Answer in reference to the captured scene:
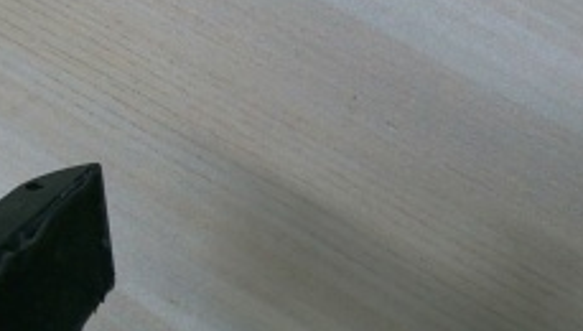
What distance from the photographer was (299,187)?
12.6cm

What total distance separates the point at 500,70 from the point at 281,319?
0.07 meters

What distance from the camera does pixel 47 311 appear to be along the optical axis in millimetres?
75

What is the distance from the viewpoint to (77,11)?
137 mm

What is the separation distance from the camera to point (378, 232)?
0.402 feet

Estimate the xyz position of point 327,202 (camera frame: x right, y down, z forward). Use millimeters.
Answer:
(8, 8, 125)

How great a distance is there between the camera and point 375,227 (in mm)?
123

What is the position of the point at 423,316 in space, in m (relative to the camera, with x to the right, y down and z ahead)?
(0.029, 0.033, 0.119)

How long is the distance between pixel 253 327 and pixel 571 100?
0.09 m

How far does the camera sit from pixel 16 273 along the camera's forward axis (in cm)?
6.8

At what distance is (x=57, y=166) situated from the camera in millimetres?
134

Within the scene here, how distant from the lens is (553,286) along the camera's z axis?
0.12 m

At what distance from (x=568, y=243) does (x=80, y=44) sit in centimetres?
12.2

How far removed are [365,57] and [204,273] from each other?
0.06 metres

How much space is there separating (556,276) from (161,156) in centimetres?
9.2

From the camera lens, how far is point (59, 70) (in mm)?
136

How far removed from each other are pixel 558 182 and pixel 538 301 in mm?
26

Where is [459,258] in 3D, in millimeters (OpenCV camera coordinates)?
(37, 20, 119)
